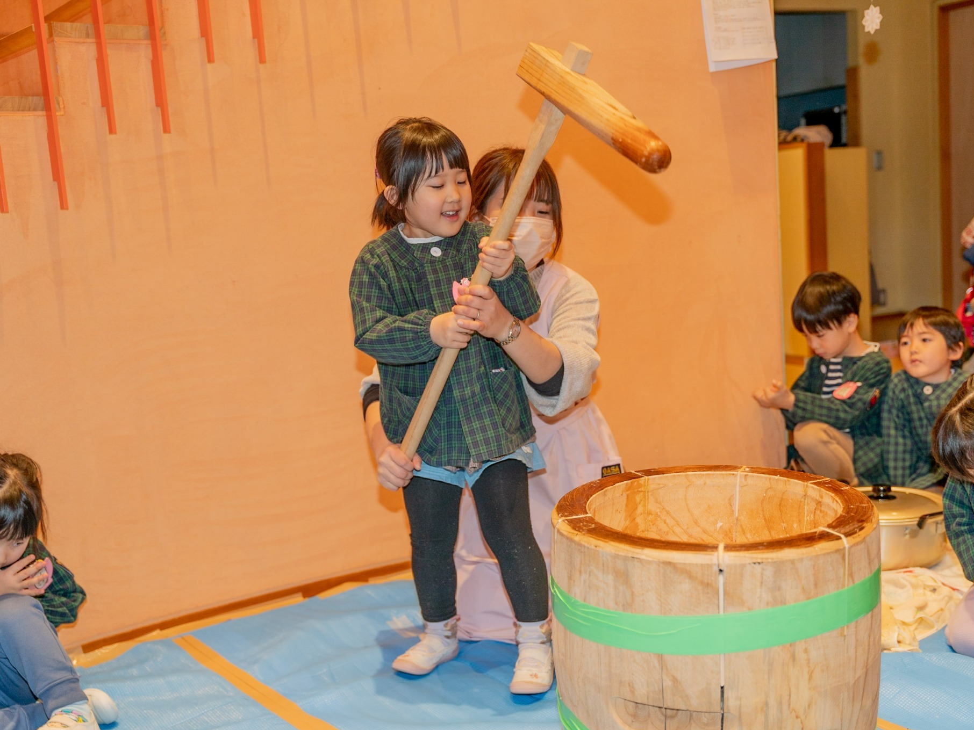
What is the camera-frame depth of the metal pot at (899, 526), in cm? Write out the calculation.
Edge pixels: (858, 488), (942, 556)
Real span across the view ≈ 25.1 cm
Span in pixels = sqrt((942 - 858)^2 + (556 - 488)^2) = 108 px
Focal length ≈ 960 px
Depth = focal length * real span / span in pixels = 960 * 25.1 / 108 = 223.1 cm
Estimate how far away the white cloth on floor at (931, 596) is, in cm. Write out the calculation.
Edge pixels: (947, 542), (884, 650)
Real span across the view ≈ 26.8 cm
Span in pixels = sqrt((947 - 884)^2 + (650 - 542)^2) = 125 px
Depth = focal length * real span / span in pixels = 960 * 26.8 / 125 = 205.8 cm
